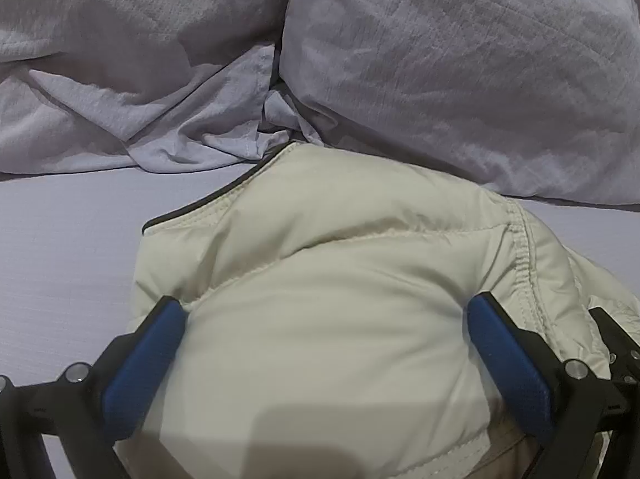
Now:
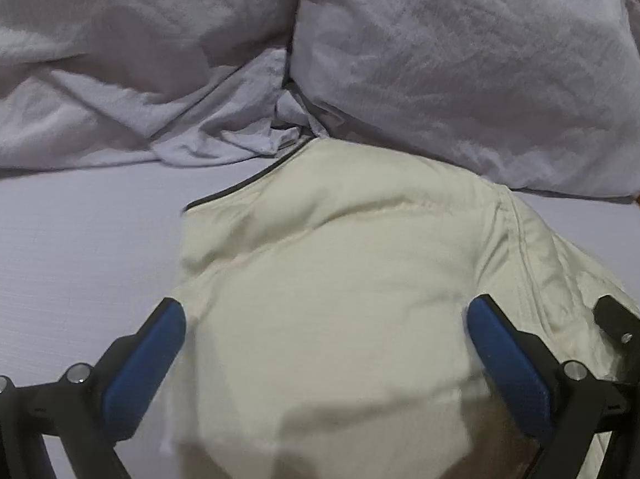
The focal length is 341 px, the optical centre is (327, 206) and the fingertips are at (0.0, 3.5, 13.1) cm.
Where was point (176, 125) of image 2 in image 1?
[155, 128]
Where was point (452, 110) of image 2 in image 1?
[456, 109]
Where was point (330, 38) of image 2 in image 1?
[321, 31]
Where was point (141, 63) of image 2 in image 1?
[119, 61]
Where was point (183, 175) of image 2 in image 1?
[164, 181]
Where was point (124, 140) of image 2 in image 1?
[101, 144]
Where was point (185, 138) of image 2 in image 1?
[164, 141]
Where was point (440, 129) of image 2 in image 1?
[443, 131]
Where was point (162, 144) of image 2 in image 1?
[140, 148]
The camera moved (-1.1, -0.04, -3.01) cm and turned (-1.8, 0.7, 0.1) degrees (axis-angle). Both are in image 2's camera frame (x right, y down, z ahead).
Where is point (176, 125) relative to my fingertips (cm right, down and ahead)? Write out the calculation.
Same point in image 1: (155, 128)
Lens distortion: too large to triangulate
Depth: about 28.6 cm
Right of the camera: about -13.9 cm
Down from the camera: about -7.4 cm
From the fingertips = (right, down, depth) - fingertips = (-13.9, -7.4, 28.6) - (0.0, 3.5, 13.1) = (-13.9, -10.9, 15.5) cm
Would the fingertips close on that exact spot? no
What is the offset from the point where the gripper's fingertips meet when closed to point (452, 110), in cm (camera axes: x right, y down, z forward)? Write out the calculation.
Same point in image 1: (456, 109)
Lens distortion: noticeable, but triangulation still works here
With the camera's turn undone = (456, 109) rotated by (1.8, -0.7, -0.1) degrees = (452, 98)
Disparity in y = 98 - 110 = -12 px
Pixels from centre = 98 - 206 = -108 px
Depth = (focal length * move down - pixels from centre * move ahead) / disparity = (341 * (-0.04) - (-108) * (-3.01)) / (-12) = (-13.64 - 325.08) / (-12) = -338.72 / (-12) = 28.2 cm
Right of the camera: about 11.1 cm
Down from the camera: about -8.6 cm
From the fingertips = (right, down, depth) - fingertips = (11.1, -8.6, 28.2) - (0.0, 3.5, 13.1) = (11.1, -12.1, 15.1) cm
Would the fingertips close on that exact spot? no
